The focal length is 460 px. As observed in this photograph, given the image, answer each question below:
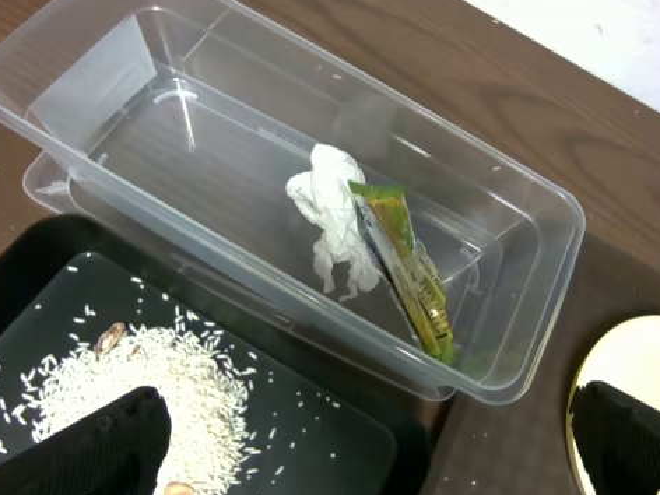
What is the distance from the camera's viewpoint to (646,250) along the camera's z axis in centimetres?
37.8

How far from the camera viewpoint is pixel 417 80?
1.357 feet

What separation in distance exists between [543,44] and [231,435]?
18.22 inches

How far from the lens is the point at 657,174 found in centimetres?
41.3

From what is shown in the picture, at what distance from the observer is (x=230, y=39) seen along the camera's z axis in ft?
0.987

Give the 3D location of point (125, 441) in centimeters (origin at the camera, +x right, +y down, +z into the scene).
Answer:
(-3.7, 3.5, 8.6)

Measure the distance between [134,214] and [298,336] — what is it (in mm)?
133

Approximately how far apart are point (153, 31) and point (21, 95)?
0.331 feet

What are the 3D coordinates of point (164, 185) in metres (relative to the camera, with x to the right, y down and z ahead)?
(-0.119, -0.045, 0.340)

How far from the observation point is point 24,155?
33.8 centimetres

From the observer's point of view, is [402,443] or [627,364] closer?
[402,443]

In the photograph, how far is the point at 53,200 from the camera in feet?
1.075

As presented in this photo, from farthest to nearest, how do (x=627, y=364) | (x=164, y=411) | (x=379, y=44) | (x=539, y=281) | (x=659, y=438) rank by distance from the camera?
(x=379, y=44) → (x=627, y=364) → (x=539, y=281) → (x=164, y=411) → (x=659, y=438)

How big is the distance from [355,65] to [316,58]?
0.147 metres

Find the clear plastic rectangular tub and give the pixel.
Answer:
[83, 80]

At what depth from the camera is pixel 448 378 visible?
0.722ft

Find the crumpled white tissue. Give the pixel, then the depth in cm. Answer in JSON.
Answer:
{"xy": [333, 218], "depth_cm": 30.6}

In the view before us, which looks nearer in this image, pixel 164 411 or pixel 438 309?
pixel 164 411

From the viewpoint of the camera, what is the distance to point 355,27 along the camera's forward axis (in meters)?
0.428
